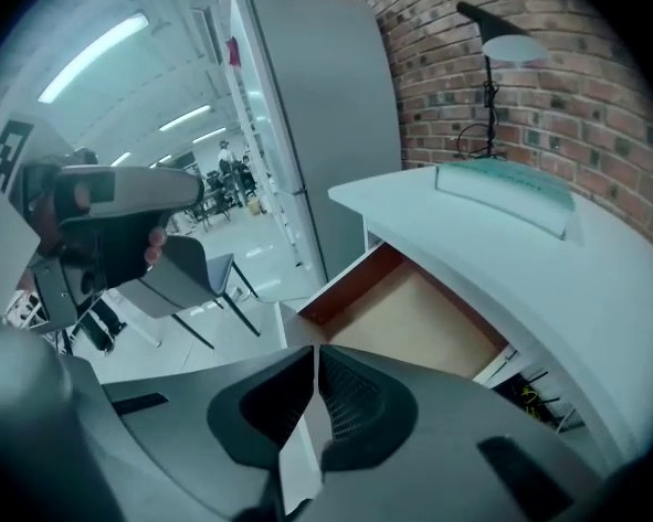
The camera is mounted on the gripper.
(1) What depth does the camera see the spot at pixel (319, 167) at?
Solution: 56.7cm
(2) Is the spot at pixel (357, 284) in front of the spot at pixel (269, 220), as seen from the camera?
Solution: yes
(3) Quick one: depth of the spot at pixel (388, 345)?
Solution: 32.0cm
